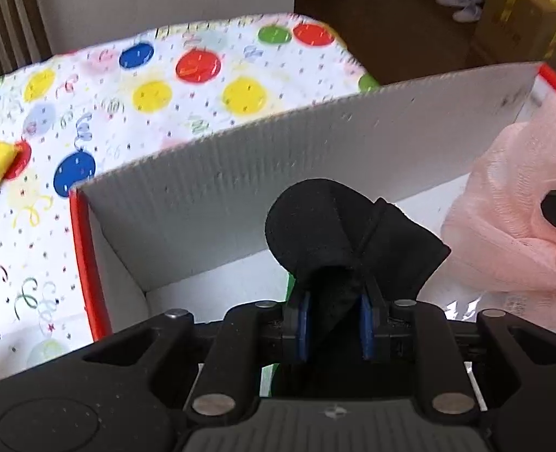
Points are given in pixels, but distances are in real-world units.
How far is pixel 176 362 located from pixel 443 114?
8.00 inches

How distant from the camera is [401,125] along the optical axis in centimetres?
21.4

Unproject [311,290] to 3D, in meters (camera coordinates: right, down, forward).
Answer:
(0.011, 0.021, 0.133)

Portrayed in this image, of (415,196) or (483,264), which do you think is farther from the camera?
(415,196)

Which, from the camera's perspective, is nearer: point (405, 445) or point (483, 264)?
point (405, 445)

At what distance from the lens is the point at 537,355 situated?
0.248 feet

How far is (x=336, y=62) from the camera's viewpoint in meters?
0.371

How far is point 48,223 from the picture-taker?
277mm

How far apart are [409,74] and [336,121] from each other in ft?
4.968

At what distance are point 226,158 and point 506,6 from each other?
5.555 feet

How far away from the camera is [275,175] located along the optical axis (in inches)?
8.17

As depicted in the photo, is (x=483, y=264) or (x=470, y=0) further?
(x=470, y=0)

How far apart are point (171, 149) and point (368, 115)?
9.9 cm

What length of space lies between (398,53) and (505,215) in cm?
165.3

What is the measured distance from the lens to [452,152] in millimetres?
257

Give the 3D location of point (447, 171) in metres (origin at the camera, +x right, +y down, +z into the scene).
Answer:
(0.122, -0.038, 0.275)

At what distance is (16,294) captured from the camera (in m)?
0.247

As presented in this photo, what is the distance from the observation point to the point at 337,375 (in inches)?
4.83

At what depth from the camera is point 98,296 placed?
140mm

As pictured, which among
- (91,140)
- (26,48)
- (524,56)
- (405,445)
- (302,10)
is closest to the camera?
(405,445)

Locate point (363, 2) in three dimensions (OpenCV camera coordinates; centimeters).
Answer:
(41.0, -113.5, 182.7)

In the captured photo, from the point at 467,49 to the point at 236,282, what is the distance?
185.2cm

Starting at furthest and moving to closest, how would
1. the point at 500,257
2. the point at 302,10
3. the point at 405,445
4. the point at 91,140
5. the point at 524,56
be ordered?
the point at 302,10 > the point at 524,56 > the point at 91,140 > the point at 500,257 > the point at 405,445
